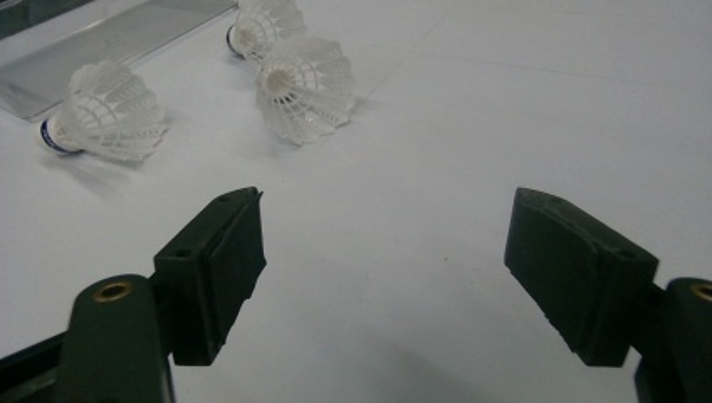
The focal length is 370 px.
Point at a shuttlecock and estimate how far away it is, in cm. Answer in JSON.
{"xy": [104, 123], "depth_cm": 25.5}
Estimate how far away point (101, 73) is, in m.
0.227
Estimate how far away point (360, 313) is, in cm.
14.9
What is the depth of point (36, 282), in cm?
18.0
